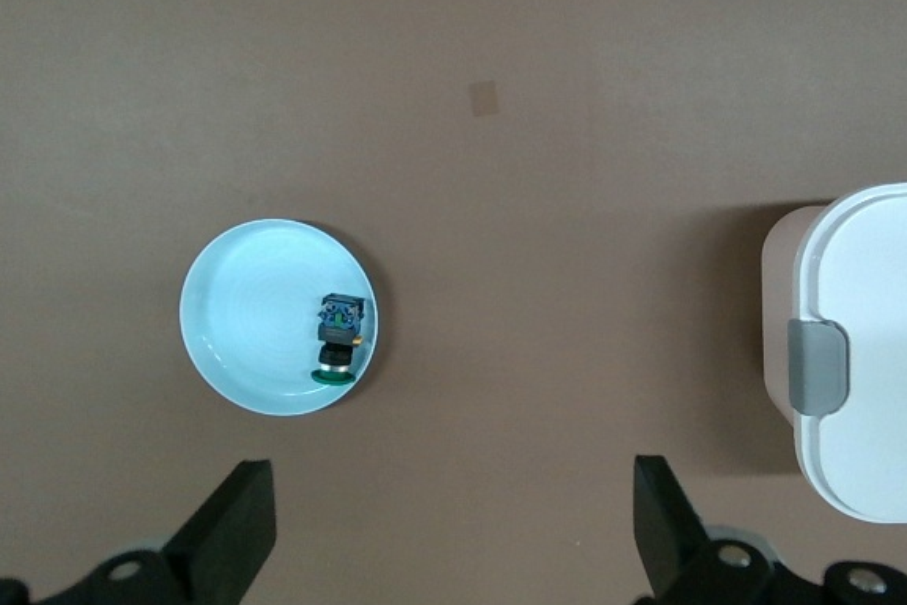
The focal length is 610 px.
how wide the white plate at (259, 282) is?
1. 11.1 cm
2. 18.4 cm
2
